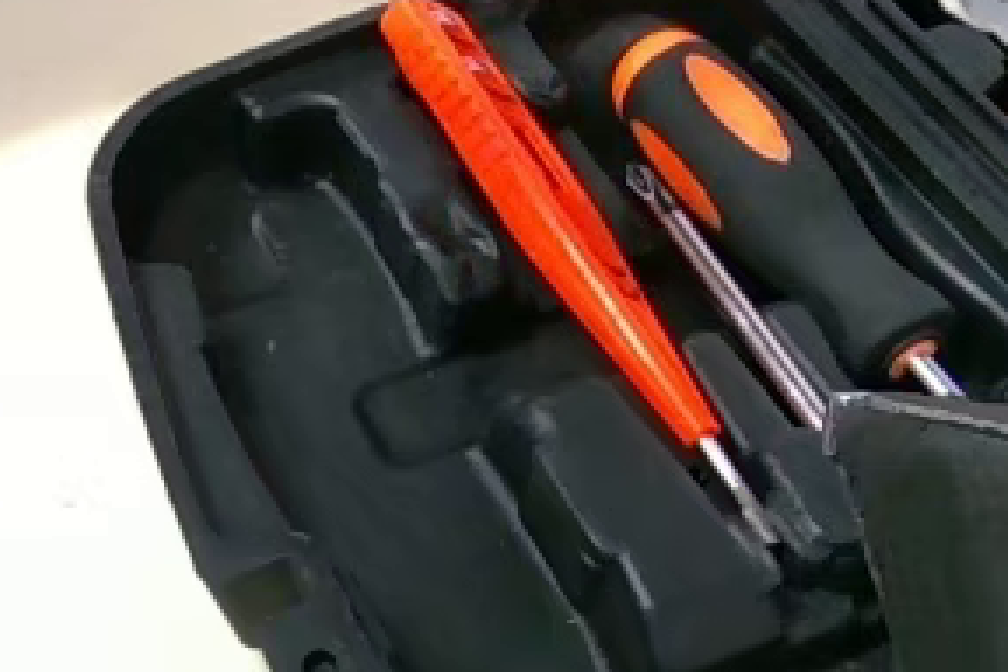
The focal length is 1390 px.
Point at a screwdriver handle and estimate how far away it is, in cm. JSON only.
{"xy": [740, 166], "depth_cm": 24.3}
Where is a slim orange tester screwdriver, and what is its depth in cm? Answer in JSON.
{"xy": [453, 71], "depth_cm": 24.8}
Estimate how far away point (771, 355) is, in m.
0.223
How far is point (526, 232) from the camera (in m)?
0.234
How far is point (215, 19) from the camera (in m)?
0.310
